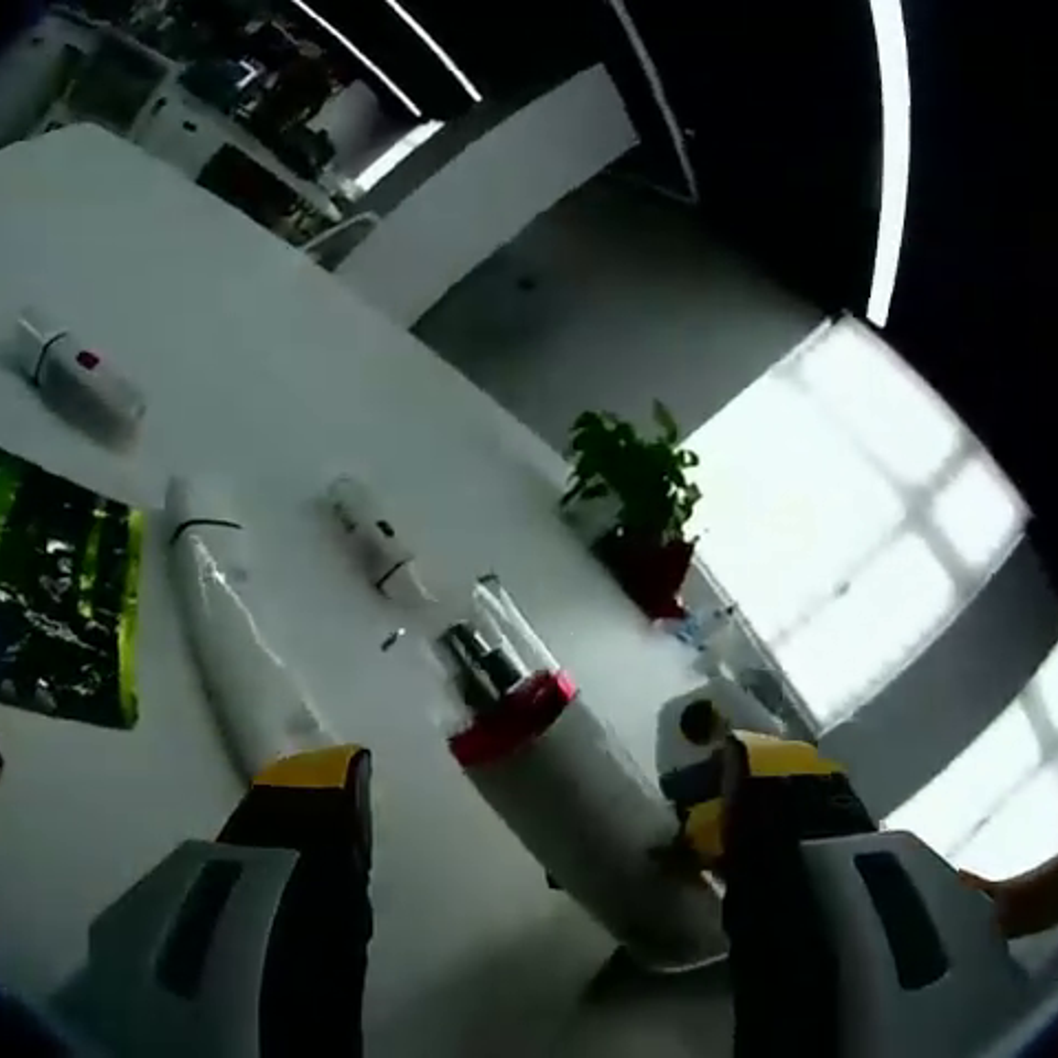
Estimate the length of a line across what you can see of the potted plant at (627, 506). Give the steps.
Real span ≈ 31.0 cm
Edge pixels: (562, 498), (692, 514)
Span in pixels = √((692 − 562)² + (514 − 498)²) = 131 px
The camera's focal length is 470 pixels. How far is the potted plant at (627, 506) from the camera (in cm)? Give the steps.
Depth = focal length × real span ÷ span in pixels = 470 × 31.0 ÷ 131 = 111.2 cm
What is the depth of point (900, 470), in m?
2.01
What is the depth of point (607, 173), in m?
3.13
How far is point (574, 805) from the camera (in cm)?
12.2
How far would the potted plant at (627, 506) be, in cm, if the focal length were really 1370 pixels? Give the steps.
Depth = focal length × real span ÷ span in pixels = 1370 × 31.0 ÷ 131 = 324.2 cm
